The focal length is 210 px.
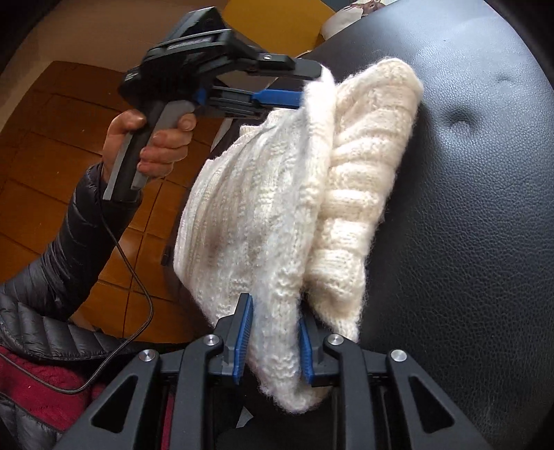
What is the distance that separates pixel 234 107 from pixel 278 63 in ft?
0.295

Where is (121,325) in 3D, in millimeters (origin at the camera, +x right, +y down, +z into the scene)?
(-951, 534, 1008)

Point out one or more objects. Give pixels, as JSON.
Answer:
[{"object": "sweater", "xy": [270, 207]}, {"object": "seat", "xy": [467, 242]}, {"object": "black cable", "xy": [152, 306]}]

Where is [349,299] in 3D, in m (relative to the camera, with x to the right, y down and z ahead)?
(0.037, 0.028, 0.094)

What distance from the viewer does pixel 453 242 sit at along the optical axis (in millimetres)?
71

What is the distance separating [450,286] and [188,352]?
4.40 inches

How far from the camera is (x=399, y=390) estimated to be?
0.045 meters

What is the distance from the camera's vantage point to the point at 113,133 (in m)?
0.152

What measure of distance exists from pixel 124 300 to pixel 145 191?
719 millimetres

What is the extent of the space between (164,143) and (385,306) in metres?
0.215

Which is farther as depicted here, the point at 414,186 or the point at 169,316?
the point at 169,316

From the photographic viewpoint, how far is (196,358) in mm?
65

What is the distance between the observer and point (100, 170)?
0.171 metres

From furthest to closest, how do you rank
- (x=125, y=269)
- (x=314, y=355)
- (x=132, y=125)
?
(x=125, y=269) → (x=132, y=125) → (x=314, y=355)

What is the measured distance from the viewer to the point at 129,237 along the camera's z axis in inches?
44.84

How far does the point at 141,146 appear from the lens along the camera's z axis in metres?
0.156

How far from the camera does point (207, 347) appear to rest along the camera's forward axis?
7.1 cm

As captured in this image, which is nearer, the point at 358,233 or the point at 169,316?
the point at 358,233
